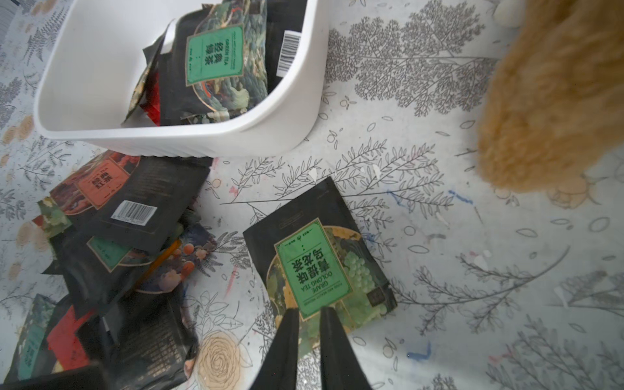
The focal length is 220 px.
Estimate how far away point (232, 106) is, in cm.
16.0
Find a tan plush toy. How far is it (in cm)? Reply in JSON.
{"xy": [551, 123], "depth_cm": 7.9}
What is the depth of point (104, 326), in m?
0.162
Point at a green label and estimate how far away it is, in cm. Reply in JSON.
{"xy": [313, 268], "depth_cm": 14.5}
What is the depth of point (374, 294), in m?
0.134
